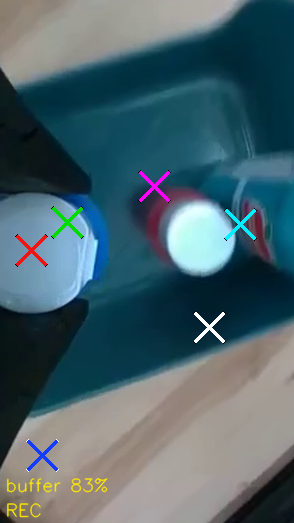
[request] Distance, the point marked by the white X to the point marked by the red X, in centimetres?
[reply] Around 13.4 centimeters
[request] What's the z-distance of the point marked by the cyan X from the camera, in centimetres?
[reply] Around 17.6 centimeters
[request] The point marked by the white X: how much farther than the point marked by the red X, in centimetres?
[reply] Around 11.8 centimeters
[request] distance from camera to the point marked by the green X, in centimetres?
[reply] Around 8.6 centimeters
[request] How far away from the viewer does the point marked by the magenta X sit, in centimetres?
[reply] Around 24.9 centimeters
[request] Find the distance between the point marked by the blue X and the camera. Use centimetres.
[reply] Around 28.0 centimeters
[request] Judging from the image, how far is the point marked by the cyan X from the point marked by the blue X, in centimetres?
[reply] Around 20.4 centimeters
